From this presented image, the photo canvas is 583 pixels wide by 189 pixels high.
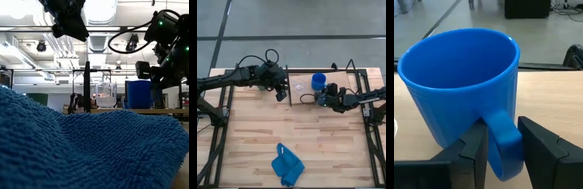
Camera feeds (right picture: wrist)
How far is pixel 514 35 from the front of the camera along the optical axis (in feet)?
7.004

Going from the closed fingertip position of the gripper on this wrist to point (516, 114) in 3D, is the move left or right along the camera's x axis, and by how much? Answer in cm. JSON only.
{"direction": "right", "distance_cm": 2.0}

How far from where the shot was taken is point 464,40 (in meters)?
0.154

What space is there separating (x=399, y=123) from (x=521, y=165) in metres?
0.162

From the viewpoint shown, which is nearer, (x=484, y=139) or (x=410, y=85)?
(x=484, y=139)

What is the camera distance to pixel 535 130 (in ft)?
0.274

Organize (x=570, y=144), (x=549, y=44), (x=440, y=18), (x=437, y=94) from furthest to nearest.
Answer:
(x=440, y=18)
(x=549, y=44)
(x=437, y=94)
(x=570, y=144)

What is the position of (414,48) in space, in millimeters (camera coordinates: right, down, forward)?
(-60, -37, 139)

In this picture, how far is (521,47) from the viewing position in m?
1.948

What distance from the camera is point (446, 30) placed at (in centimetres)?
235.2

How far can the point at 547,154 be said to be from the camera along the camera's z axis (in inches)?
2.66

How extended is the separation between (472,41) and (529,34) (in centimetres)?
217.0

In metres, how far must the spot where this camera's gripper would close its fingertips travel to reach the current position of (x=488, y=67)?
0.066

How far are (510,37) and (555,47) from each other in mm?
1978

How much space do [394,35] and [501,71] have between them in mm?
2712

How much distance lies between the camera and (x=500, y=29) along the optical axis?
2265 millimetres

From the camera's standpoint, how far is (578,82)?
0.223 m

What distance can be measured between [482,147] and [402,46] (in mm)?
2421

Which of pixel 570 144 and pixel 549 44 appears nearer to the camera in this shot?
pixel 570 144

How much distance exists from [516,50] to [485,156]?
71 mm

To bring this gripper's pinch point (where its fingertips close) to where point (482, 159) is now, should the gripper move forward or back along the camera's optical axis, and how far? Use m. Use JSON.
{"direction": "back", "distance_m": 0.036}

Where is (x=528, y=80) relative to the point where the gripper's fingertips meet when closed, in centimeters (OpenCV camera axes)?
(4.3, -3.7, 12.5)

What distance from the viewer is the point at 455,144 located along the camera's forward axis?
68mm

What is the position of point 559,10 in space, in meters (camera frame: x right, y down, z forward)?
(1.061, -1.258, 2.530)

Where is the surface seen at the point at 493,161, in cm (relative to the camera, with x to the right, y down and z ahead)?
(0.3, 4.1, 10.4)

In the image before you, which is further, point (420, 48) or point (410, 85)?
point (420, 48)

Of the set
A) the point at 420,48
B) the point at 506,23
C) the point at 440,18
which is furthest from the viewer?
the point at 440,18
